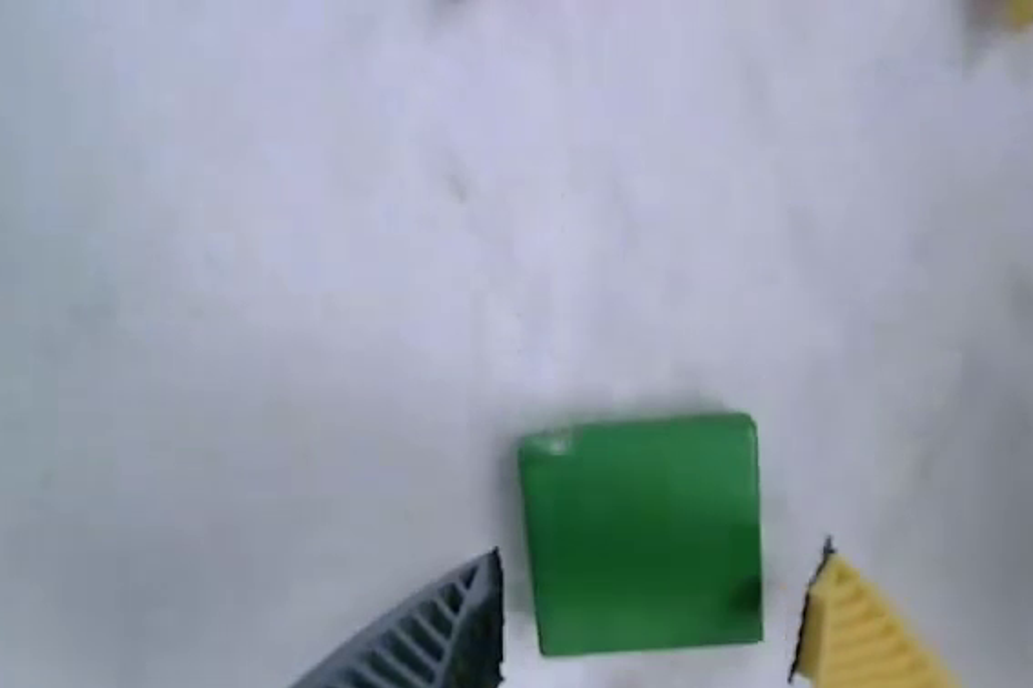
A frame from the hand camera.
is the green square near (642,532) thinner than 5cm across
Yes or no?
yes
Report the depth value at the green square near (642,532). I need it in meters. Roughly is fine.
0.12m
